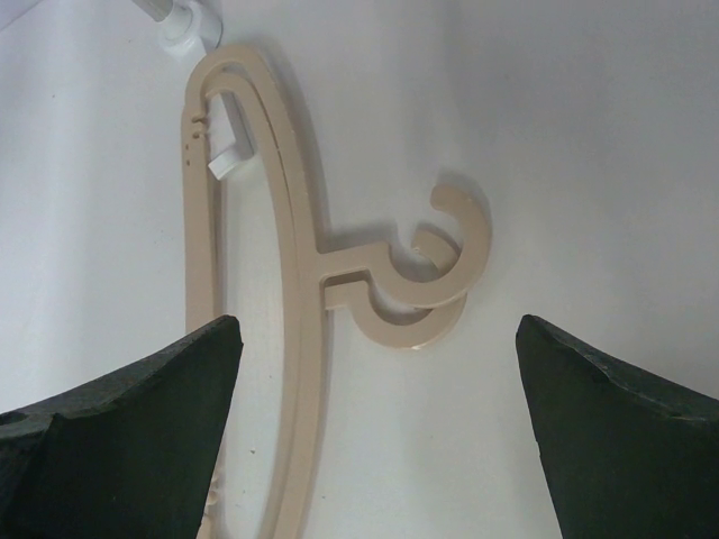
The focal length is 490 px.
Question: How far is the spot at (607, 24) away from the spot at (75, 81)? Answer in centimeters.
Answer: 57.5

Question: what depth is the spot at (281, 243) at
Answer in centimeters.
Answer: 36.6

Question: Which is closest to the camera between the spot at (75, 81) and the spot at (452, 213)?
Answer: spot at (452, 213)

Question: Report the depth value at the spot at (115, 487). Answer in centimeters.
Answer: 8.1

Question: Please report the distance between the lens and the spot at (607, 24). Answer in centimeters.
Answer: 29.6

Question: Is the spot at (38, 274) farther from the camera than the spot at (54, 71)? (yes/no)
Answer: no

